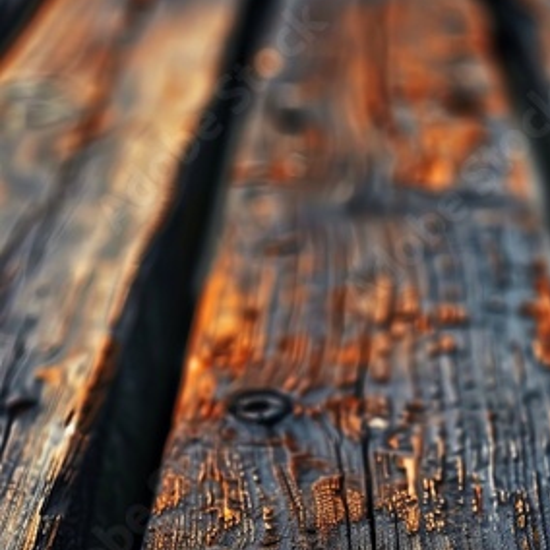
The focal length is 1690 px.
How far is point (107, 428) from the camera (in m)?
0.470
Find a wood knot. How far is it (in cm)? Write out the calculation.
Position in the image: (260, 405)
Endpoints: (227, 405), (291, 407)
Apparent size = sqrt((291 - 227)**2 + (407 - 405)**2) = 64 px
True size ~ 1.8 cm
Distance = focal length * true size / apparent size = 1690 * 1.8 / 64 = 47.5 cm
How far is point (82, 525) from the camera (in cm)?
44.5
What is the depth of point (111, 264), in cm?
53.6
